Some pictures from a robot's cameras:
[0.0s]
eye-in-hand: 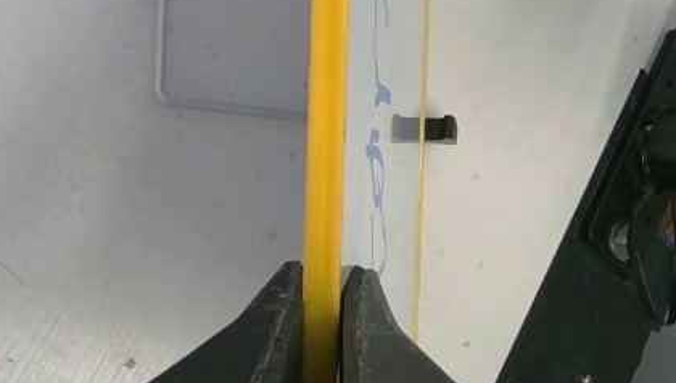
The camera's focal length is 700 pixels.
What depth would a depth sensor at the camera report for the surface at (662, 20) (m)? 0.544 metres
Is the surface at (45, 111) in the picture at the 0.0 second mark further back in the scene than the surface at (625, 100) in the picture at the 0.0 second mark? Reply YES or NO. NO
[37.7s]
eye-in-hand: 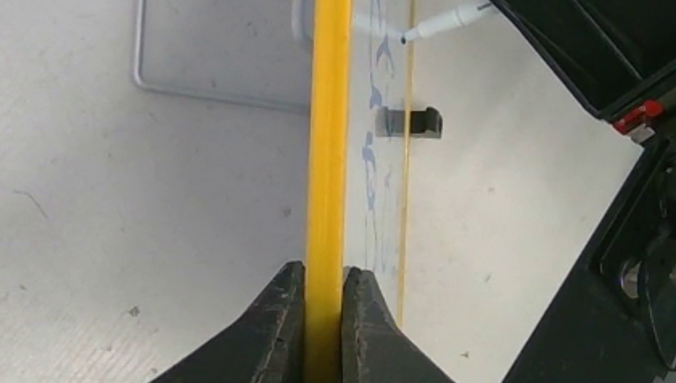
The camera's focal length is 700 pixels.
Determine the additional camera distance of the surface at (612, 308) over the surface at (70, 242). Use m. 0.181 metres
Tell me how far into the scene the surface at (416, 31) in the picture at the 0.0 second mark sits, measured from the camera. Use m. 0.412 metres
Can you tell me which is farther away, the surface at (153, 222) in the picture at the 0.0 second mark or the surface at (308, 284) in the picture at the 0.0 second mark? the surface at (153, 222) in the picture at the 0.0 second mark
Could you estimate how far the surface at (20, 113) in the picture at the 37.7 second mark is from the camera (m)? 0.314 metres
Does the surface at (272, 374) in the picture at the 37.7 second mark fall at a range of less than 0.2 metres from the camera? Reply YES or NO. YES
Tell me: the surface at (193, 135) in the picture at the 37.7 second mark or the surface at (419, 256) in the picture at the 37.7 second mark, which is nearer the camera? the surface at (193, 135) in the picture at the 37.7 second mark
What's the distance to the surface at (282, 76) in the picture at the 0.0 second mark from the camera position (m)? 0.366 metres
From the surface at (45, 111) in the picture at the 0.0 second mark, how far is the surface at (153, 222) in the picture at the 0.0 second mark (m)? 0.069 metres
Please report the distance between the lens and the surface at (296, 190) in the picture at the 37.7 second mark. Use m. 0.382 metres
